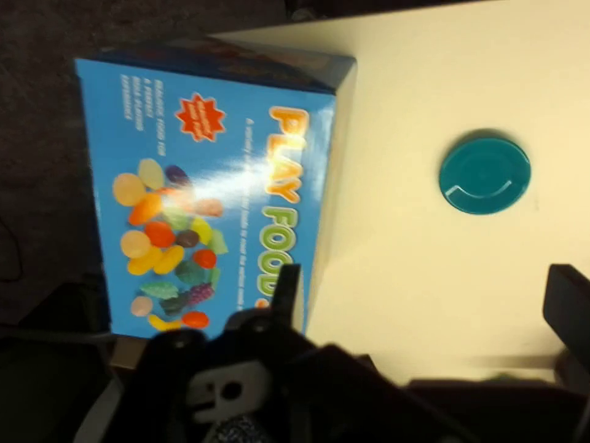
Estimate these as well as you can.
Question: Is it more than 0.27 m from the camera to the surface at x=536, y=207? True or false?
Answer: true

Question: Is it more than 0.9 m from the camera to the surface at x=83, y=241? True or false?
Answer: true

Question: Is it more than 1 m from the camera to the surface at x=85, y=355? True or false?
Answer: true

Question: Is it more than 0.53 m from the camera to the surface at x=170, y=184? True or false?
Answer: false

